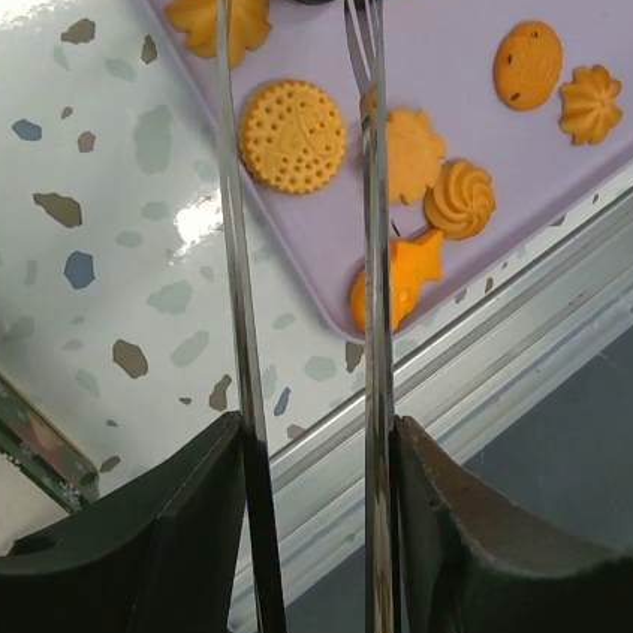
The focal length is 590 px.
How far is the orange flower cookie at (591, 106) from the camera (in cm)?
31.5
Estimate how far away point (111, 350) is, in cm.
25.7
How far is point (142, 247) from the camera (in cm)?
25.0
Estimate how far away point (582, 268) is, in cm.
36.9
